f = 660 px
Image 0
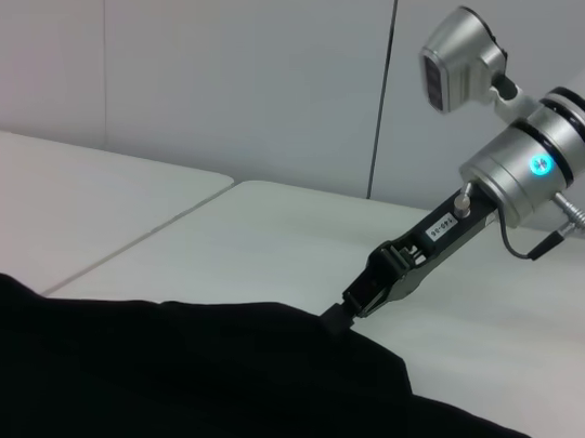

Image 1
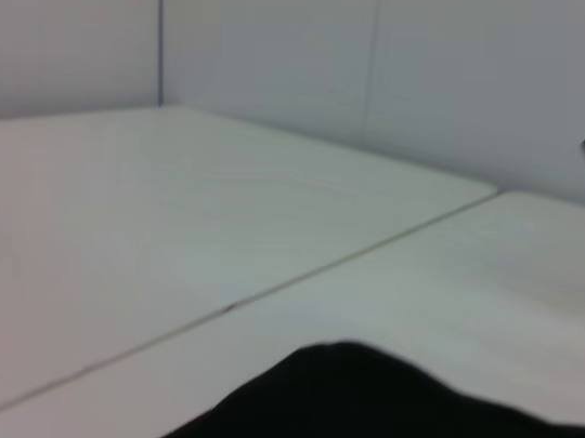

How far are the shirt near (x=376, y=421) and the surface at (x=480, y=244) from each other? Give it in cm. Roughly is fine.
about 31 centimetres
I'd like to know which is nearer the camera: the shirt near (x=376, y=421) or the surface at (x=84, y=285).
the shirt near (x=376, y=421)
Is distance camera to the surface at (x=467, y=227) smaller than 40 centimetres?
no
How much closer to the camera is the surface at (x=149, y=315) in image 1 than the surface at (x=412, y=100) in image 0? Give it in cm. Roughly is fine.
37 centimetres
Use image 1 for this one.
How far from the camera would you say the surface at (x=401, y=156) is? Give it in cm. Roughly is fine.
about 89 centimetres
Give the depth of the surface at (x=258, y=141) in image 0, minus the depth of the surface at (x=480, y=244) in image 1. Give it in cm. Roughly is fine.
26 centimetres
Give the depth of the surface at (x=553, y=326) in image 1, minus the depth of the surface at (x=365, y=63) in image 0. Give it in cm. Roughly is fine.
-34 centimetres
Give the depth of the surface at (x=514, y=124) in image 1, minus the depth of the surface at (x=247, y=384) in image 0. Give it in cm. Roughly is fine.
40 centimetres
